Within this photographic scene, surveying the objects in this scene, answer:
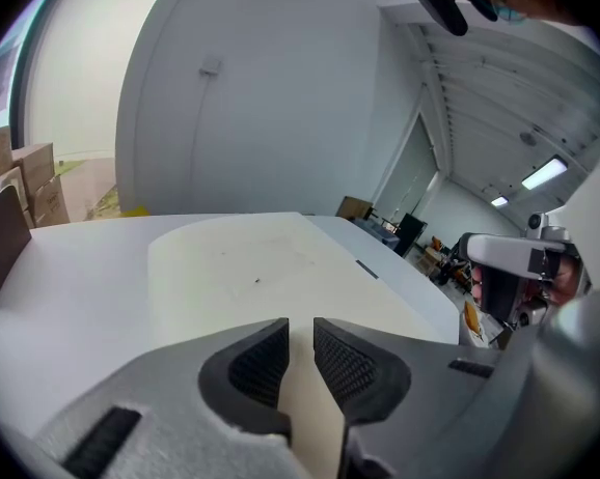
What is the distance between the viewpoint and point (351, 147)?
3.829 ft

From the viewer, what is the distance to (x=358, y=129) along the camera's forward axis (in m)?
1.083

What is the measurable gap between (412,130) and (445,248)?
12.277ft

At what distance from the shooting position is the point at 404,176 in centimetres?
231.0

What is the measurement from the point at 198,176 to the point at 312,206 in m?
0.895

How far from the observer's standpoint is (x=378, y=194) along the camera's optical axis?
5.881 ft

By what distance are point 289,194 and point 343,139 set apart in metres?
0.608

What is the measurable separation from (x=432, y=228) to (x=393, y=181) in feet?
10.254

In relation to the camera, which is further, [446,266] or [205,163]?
[446,266]

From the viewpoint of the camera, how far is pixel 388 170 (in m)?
1.646

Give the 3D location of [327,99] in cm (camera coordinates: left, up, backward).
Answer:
(-17.3, 90.7, -80.4)

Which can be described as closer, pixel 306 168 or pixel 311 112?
pixel 311 112

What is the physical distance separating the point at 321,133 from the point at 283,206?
585mm

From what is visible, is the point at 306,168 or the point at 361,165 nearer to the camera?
the point at 306,168

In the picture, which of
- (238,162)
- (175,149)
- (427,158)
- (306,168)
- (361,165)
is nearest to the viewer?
(175,149)

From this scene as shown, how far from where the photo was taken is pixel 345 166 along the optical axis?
4.124 feet

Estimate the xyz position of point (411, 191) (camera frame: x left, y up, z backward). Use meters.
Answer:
(-2.403, 1.055, -2.890)

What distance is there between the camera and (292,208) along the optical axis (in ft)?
3.984

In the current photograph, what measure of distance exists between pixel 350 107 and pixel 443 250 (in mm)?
4893

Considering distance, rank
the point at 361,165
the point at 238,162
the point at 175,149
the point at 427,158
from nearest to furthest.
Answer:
the point at 175,149 → the point at 238,162 → the point at 361,165 → the point at 427,158

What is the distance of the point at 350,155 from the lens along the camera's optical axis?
1.208 meters

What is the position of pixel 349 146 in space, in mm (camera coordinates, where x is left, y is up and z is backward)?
(-401, 763, -1146)

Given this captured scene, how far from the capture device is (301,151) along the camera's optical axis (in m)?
0.959
